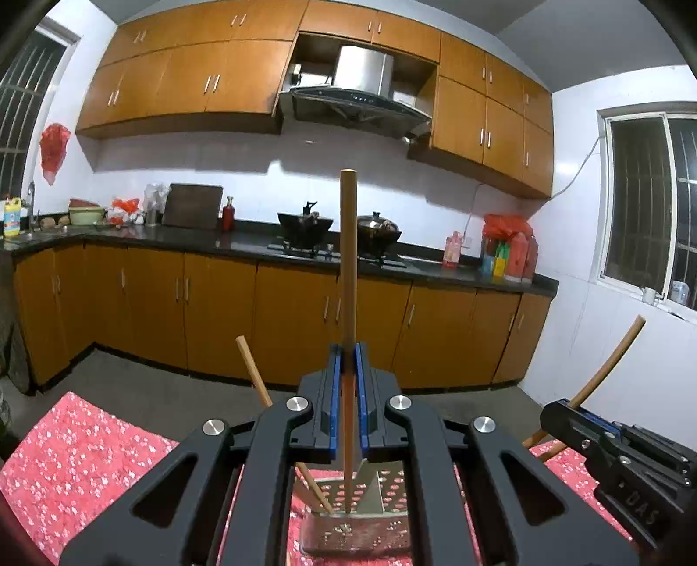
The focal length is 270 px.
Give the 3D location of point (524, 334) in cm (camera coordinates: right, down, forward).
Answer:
(122.8, 35.9, 157.9)

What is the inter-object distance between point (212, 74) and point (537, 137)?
2.267m

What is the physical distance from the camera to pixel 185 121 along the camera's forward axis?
1.239 metres

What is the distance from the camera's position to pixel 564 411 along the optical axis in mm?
100

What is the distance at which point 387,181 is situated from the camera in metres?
1.764

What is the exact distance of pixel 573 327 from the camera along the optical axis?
4.405ft

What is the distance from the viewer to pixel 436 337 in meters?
1.457

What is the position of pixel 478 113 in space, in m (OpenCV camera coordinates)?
(0.856, -1.109, 1.370)

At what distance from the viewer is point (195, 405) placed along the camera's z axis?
1101mm

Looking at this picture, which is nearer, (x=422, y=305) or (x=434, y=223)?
(x=422, y=305)

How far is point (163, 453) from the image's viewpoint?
26.0 cm

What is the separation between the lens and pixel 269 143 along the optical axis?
5.202 feet

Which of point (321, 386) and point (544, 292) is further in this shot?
point (544, 292)

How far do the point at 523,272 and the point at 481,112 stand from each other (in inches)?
46.00

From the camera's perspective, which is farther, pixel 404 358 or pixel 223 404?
pixel 404 358

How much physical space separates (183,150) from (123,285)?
1023 mm

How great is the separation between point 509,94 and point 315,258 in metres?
1.828

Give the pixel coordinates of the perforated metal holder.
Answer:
(356, 524)
